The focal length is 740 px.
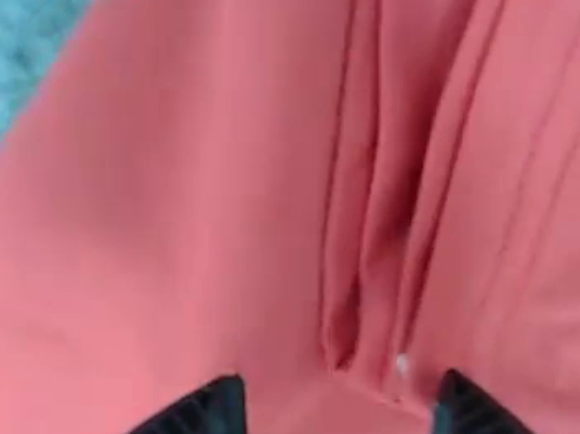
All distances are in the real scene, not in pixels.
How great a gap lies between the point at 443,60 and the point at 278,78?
0.025 metres

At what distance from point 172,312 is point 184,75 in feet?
0.132

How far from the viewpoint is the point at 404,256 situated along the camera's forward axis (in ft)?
0.418

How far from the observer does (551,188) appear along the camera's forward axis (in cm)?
12.2

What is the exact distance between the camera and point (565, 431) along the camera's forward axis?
0.139 m

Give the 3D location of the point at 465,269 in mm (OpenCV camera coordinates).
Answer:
(30, 9, 126)

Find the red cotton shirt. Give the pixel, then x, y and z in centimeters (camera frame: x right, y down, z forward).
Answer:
[175,207], at (-1.9, -0.2, 12.2)

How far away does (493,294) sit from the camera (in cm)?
12.7

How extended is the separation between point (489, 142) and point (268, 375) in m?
0.055

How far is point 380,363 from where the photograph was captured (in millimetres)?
134

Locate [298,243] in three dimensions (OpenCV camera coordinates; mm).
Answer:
(1, 4, 123)

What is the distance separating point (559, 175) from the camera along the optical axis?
4.77 inches

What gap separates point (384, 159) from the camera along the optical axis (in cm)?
12.0

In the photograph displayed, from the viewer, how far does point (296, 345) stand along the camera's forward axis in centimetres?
13.1

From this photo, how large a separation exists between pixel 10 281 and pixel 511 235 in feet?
0.294
